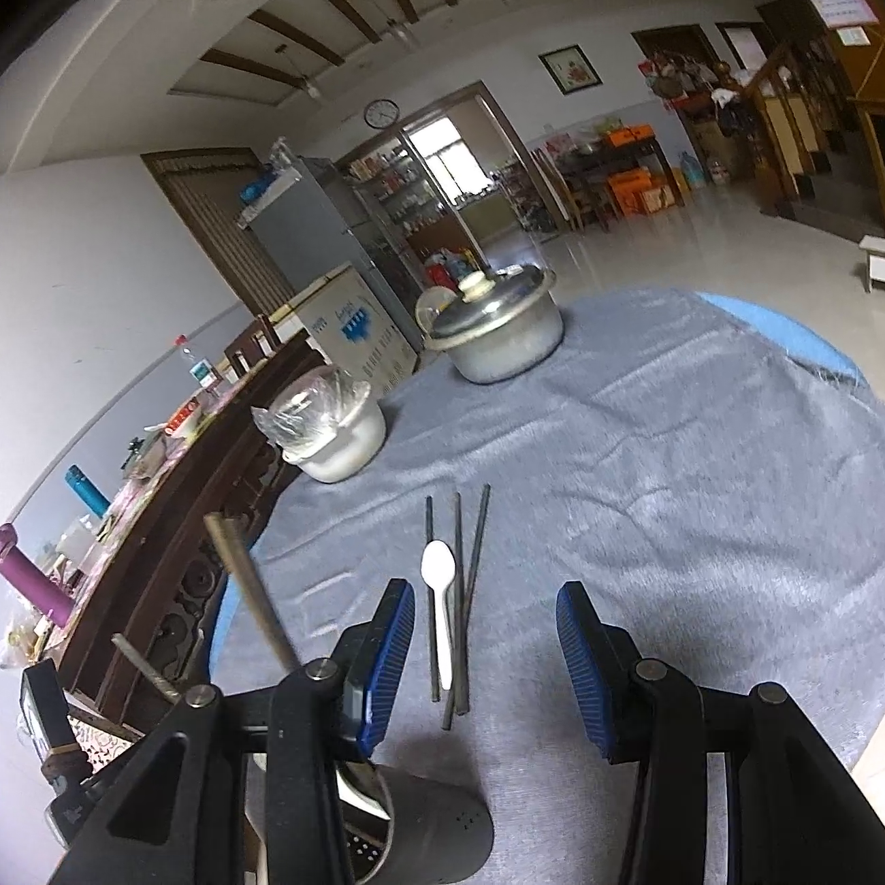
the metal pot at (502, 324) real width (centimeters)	20
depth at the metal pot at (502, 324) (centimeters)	52
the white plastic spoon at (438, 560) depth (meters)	0.38
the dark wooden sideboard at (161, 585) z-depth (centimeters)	47
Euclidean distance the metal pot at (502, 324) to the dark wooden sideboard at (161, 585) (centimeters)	61
